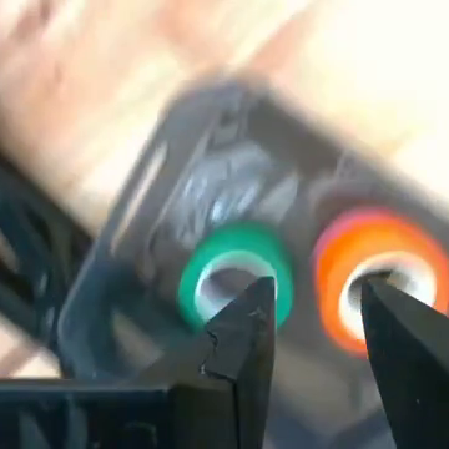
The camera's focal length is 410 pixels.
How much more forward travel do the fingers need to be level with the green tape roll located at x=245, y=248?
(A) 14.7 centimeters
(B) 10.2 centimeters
B
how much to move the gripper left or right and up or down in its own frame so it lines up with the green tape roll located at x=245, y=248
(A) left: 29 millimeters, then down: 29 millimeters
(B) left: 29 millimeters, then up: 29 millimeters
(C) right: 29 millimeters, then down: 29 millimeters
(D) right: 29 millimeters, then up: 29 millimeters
A
